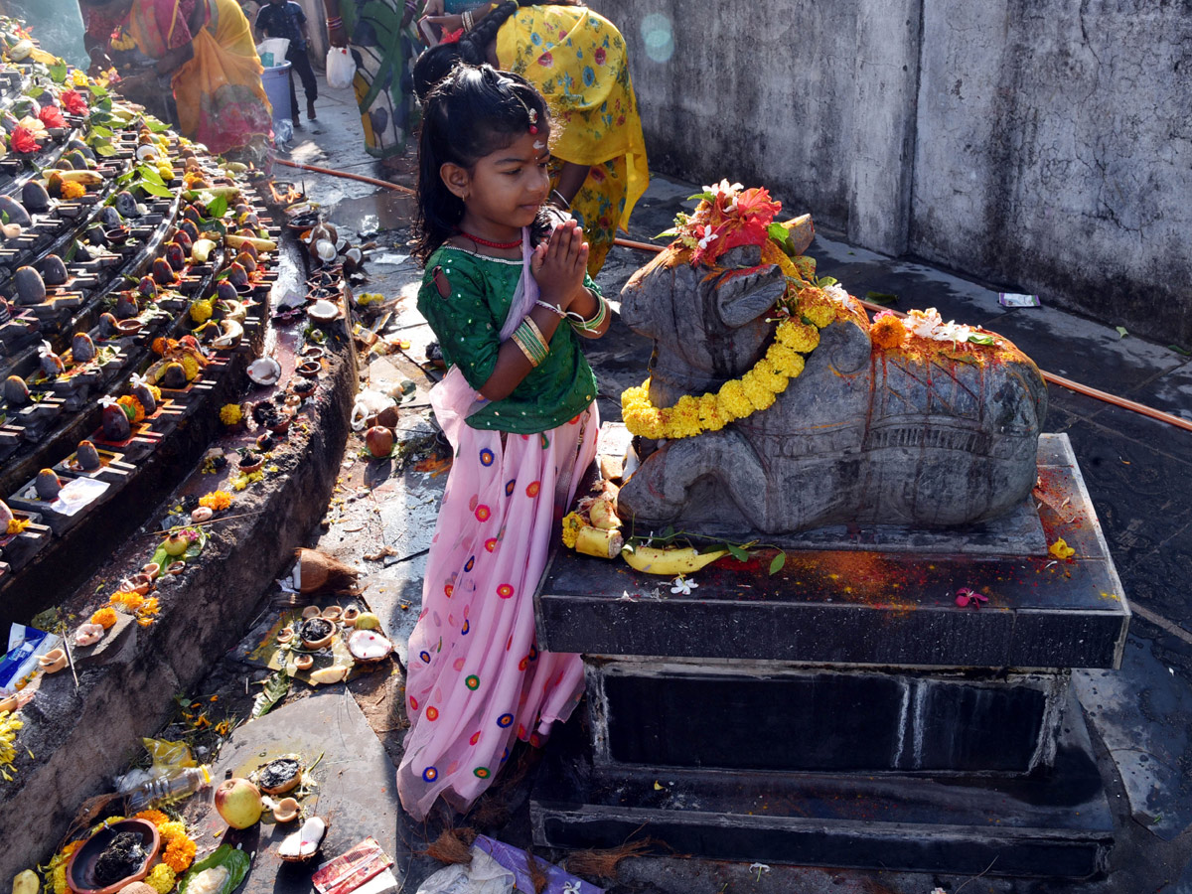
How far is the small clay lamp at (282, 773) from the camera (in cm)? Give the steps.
Edge pixels: (257, 775), (301, 775)
True size ≈ 14.8 cm
Apparent size = 301 − 257 = 44 px
Focal length ≈ 960 px
Distance from the camera = focal length × true size / apparent size = 960 × 14.8 / 44 = 322.9 cm
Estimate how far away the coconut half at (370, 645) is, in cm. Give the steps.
Edge pixels: (348, 645), (392, 645)
True size ≈ 17.8 cm
Apparent size = 392 − 348 = 44 px
Distance from the camera = focal length × true size / apparent size = 960 × 17.8 / 44 = 388.4 cm
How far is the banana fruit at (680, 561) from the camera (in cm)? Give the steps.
Edge pixels: (622, 548), (727, 553)
True size ≈ 30.6 cm
Apparent size = √((727 − 622)² + (553 − 548)²) = 105 px
Distance from the camera = focal length × true size / apparent size = 960 × 30.6 / 105 = 279.8 cm
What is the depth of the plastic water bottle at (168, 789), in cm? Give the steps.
Edge pixels: (128, 802), (209, 775)
True size ≈ 29.1 cm
Apparent size = √((209 − 128)² + (802 − 775)²) = 85 px
Distance from the camera = focal length × true size / apparent size = 960 × 29.1 / 85 = 328.7 cm
